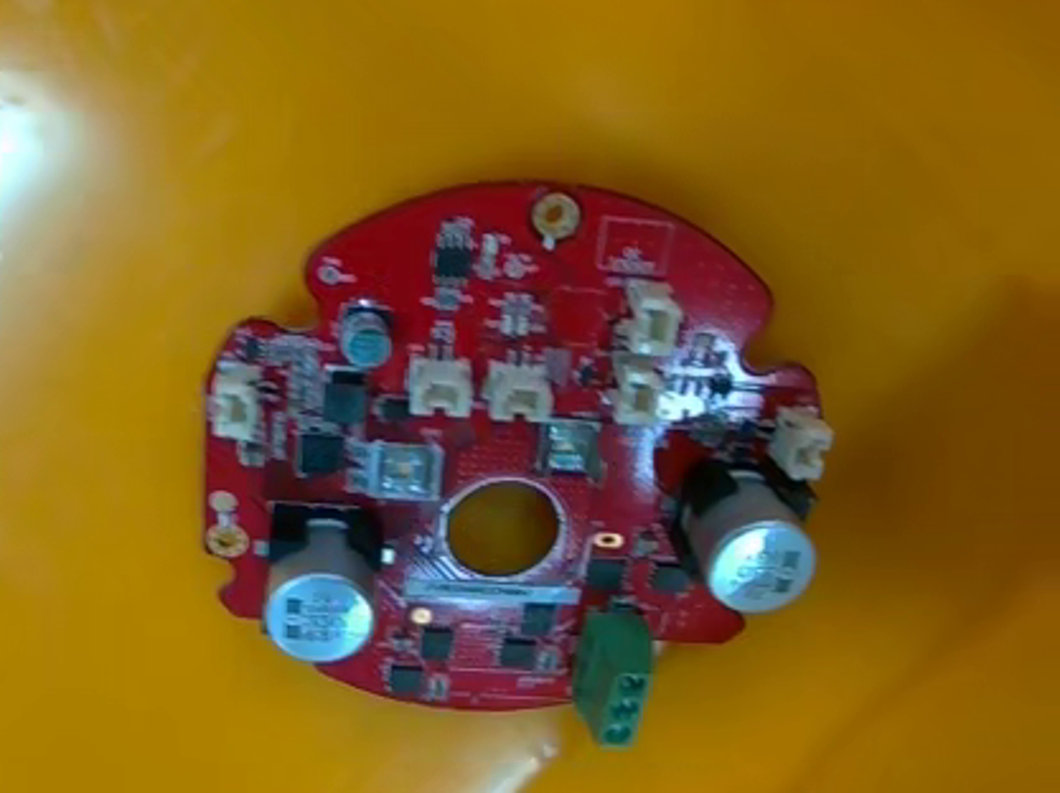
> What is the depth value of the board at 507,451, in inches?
5.8
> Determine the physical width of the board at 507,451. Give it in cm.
8.8
